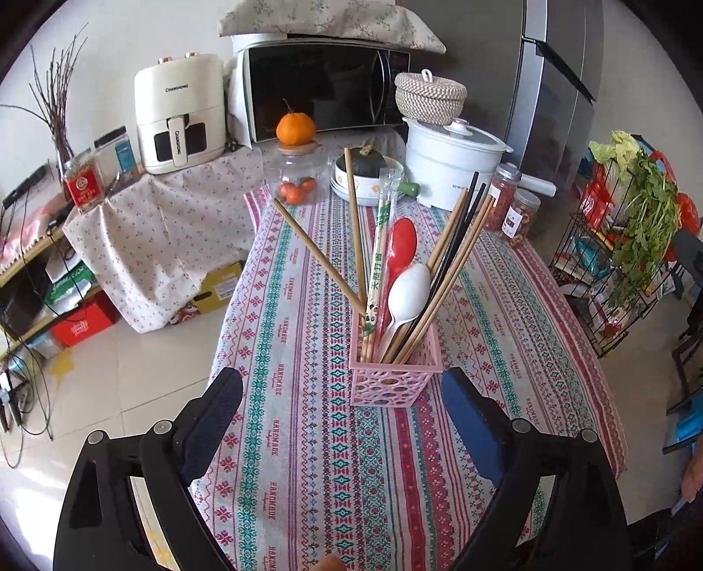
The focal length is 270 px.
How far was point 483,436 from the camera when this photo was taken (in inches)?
2.75

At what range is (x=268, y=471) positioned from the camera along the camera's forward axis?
0.227 m

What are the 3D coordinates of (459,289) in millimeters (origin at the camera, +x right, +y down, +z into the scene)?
(189, -12, 411)

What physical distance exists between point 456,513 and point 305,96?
79.8 centimetres

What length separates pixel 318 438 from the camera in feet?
0.843

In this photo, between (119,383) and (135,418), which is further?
(119,383)

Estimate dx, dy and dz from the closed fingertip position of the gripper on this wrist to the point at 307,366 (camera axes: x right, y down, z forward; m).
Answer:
(-0.043, 0.050, 0.187)

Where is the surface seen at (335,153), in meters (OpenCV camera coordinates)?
(-0.024, -0.416, 0.709)

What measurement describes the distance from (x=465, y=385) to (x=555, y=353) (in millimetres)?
367

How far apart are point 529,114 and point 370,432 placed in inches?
32.68

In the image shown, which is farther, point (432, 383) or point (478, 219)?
point (432, 383)

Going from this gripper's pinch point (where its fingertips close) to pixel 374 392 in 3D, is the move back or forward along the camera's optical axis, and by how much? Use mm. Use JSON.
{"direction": "forward", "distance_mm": 122}

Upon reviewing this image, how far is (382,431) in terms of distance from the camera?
26.4 cm

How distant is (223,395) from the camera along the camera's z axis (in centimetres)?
8.6

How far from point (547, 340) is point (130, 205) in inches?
35.66

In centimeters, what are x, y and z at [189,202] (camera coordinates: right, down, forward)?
(-39.4, -24.2, 58.0)

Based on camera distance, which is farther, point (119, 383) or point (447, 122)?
point (119, 383)

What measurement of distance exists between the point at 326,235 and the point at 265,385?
11.75 inches

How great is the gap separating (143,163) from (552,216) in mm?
1718

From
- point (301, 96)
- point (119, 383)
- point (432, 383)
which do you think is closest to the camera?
point (432, 383)

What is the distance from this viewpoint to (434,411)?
27.7cm

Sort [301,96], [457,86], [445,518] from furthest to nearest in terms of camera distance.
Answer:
1. [301,96]
2. [457,86]
3. [445,518]

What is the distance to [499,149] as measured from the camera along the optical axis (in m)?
0.431

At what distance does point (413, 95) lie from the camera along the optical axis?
1.497ft

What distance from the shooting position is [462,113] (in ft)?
2.171

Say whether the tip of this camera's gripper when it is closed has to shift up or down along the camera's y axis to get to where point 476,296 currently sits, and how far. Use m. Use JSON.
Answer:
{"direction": "up", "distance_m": 0.036}

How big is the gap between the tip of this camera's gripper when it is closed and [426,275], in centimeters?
13.3
